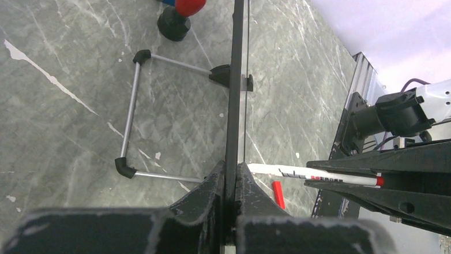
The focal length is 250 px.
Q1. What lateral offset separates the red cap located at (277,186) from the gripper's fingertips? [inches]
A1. right 2.2 in

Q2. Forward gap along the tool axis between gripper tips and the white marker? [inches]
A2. around 1.3 in

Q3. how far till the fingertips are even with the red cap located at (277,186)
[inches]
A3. around 3.9 in

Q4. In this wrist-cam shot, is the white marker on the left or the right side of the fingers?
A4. right

